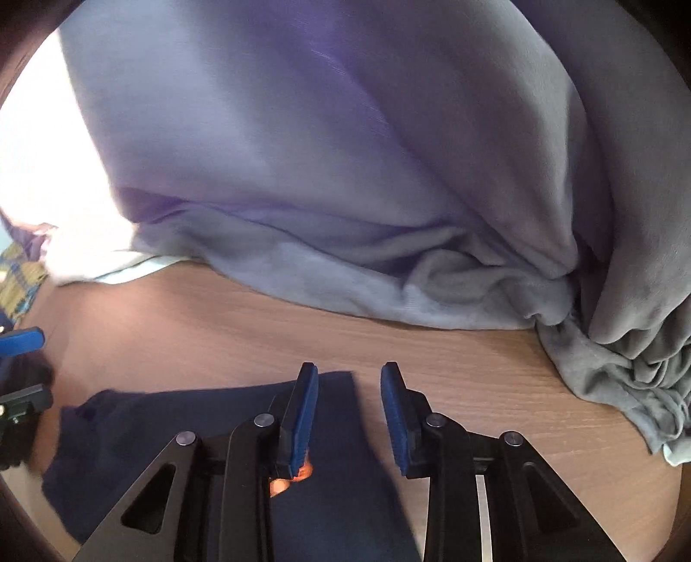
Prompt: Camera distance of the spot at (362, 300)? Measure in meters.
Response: I'd estimate 0.193 meters.

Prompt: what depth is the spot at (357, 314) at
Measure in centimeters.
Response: Maybe 20.6 centimeters.

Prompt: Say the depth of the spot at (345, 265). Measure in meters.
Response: Roughly 0.195 meters from the viewpoint.

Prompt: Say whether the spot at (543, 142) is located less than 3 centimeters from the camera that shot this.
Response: no

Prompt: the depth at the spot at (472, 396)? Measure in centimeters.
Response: About 16.3 centimeters.

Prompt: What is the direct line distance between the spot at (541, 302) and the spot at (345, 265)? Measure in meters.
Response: It's about 0.156 meters.

